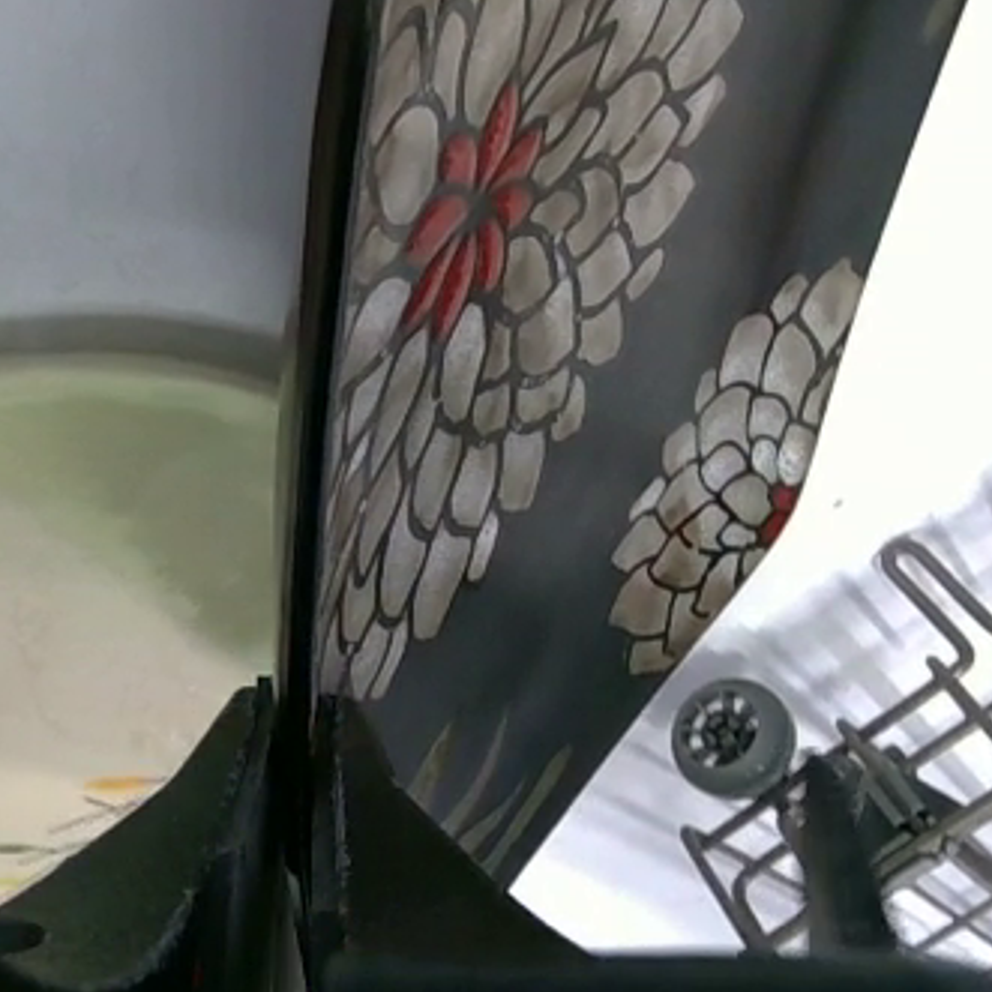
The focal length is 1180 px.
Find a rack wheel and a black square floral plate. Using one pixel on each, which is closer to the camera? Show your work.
Rack wheel: at (732, 735), depth ≈ 33.7 cm
Black square floral plate: at (594, 298), depth ≈ 19.1 cm
Comparison: 19.1 < 33.7
Answer: black square floral plate
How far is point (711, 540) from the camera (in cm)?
23.8
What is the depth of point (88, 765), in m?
0.289
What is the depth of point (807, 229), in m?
0.214
